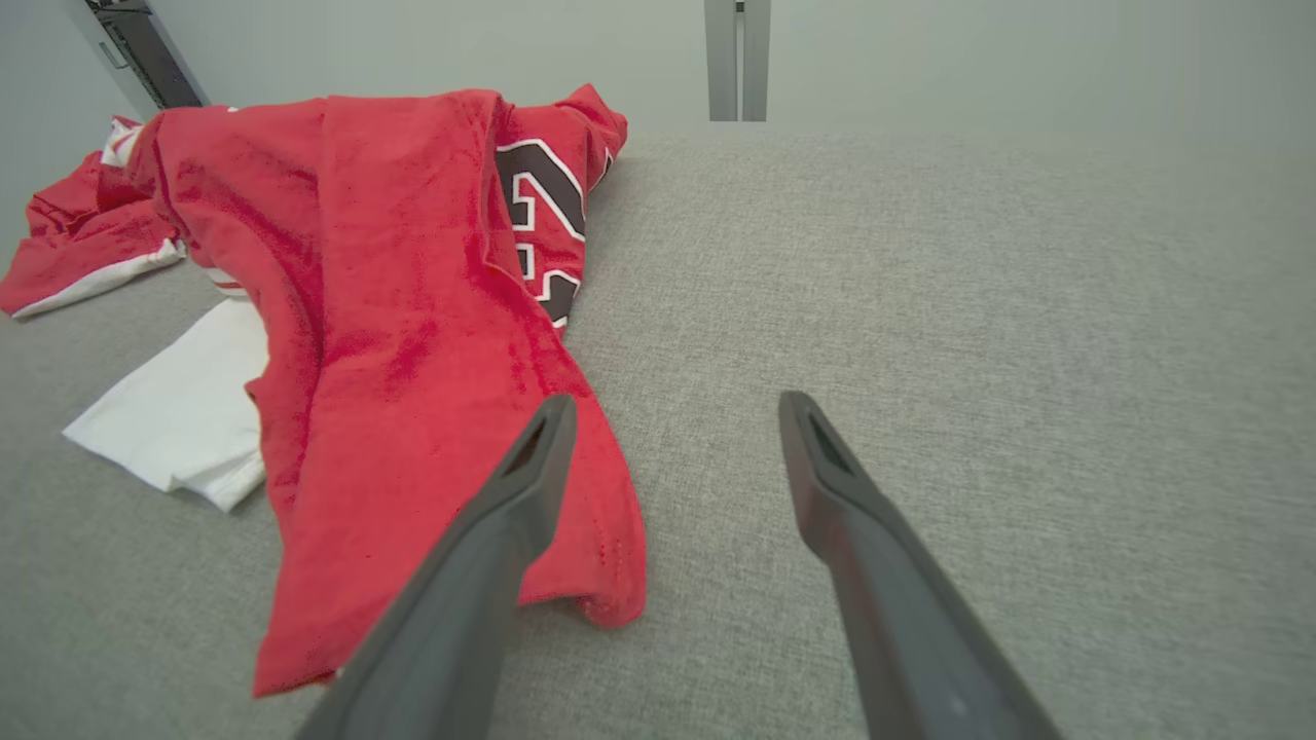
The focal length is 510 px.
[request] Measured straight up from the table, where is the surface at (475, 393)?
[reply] 2.0 centimetres
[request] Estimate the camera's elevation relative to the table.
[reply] 14.8 centimetres
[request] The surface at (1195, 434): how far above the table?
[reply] 0.0 centimetres
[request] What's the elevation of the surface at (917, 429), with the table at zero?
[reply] 0.0 centimetres
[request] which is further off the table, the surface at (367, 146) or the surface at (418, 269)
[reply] The surface at (367, 146)
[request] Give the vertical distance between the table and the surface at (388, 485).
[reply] 2.4 centimetres
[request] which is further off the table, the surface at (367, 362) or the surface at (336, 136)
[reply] The surface at (336, 136)
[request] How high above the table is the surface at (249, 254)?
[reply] 5.0 centimetres
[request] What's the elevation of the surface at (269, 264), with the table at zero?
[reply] 4.8 centimetres
